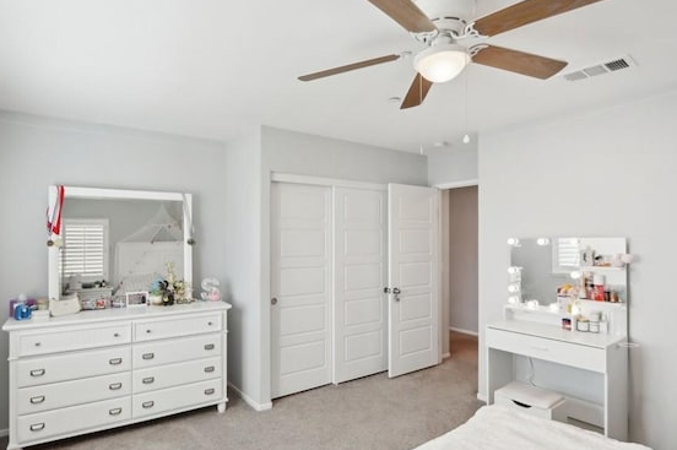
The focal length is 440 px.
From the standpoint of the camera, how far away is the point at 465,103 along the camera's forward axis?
128 inches

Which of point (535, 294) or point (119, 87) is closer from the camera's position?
point (119, 87)

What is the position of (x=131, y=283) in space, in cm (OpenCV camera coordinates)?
(-184, 53, 380)

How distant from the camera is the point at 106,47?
7.32ft

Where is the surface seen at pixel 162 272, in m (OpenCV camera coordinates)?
(-1.62, 0.44, 3.94)

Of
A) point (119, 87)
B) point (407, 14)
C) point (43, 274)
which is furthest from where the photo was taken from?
point (43, 274)

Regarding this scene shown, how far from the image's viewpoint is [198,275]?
4.25 m

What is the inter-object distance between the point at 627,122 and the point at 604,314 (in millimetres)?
1418

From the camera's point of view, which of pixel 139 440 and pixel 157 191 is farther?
pixel 157 191

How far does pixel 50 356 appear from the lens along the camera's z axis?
3.03 m

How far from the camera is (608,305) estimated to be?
3.27 metres

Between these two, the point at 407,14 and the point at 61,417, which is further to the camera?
the point at 61,417

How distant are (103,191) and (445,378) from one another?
379 cm

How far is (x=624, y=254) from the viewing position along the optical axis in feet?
10.5

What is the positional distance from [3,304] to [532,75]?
395cm

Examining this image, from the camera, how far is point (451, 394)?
4.17 m

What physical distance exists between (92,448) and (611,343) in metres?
3.68

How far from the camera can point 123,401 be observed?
326 centimetres

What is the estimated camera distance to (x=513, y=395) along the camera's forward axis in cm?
337

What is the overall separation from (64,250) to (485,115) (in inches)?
141

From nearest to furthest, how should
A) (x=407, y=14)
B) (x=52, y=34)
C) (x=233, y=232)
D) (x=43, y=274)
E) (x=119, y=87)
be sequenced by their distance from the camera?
(x=407, y=14) → (x=52, y=34) → (x=119, y=87) → (x=43, y=274) → (x=233, y=232)

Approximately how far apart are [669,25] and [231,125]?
2.99 m

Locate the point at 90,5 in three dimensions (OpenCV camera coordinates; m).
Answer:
(-1.07, -0.95, 1.84)
